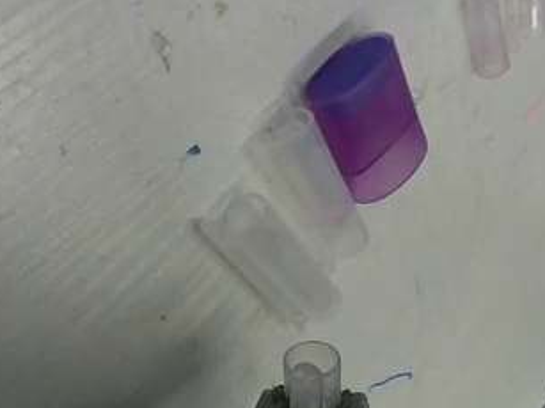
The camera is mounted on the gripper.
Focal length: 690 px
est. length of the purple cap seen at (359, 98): 3.5 cm
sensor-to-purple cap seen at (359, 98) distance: 15.2 cm
